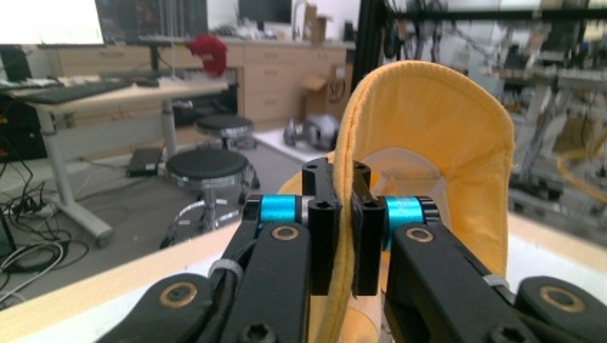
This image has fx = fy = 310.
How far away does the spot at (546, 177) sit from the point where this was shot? Estimated at 234.8 cm.
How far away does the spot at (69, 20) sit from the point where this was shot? Estimated at 128.0 cm.
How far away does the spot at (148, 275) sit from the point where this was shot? Estimated at 35.4 cm.
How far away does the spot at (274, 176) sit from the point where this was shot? Estimated at 217.4 cm.
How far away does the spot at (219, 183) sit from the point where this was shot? Estimated at 113.7 cm.
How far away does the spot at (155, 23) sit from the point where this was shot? Estimated at 158.3 cm.
